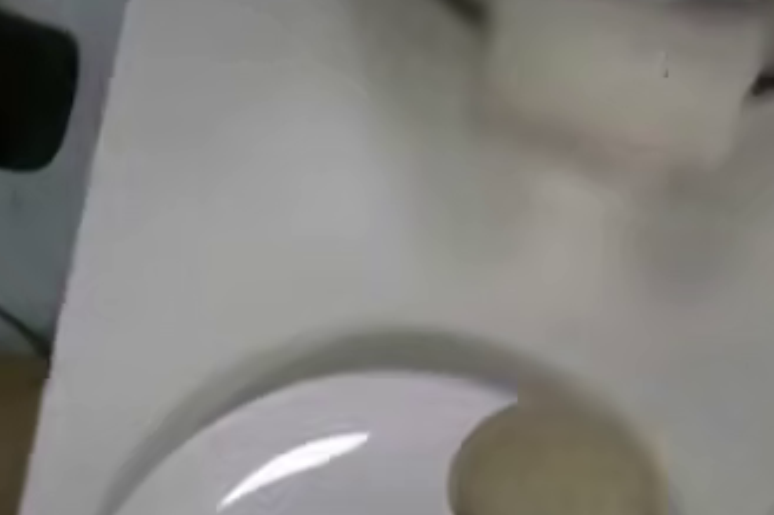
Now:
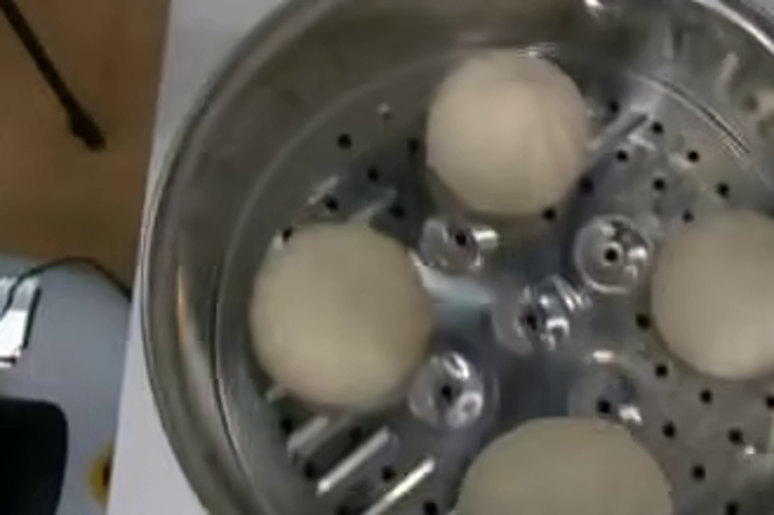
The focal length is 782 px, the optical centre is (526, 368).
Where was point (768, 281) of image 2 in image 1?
out of view
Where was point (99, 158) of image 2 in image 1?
out of view
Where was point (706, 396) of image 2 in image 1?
out of view
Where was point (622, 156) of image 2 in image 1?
out of view
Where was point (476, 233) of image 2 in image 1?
out of view
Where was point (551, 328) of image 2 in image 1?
out of view
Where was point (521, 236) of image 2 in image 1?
out of view
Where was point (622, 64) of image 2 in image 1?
out of view
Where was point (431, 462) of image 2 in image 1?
out of view
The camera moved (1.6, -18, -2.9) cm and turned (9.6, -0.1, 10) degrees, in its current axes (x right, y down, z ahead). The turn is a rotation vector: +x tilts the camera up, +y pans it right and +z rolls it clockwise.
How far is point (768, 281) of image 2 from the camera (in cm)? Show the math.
In image 1: out of view, so can't triangulate
Estimated depth ≈ 32.7 cm
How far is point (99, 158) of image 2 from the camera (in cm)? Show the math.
In image 1: out of view, so can't triangulate
Estimated depth ≈ 130.0 cm
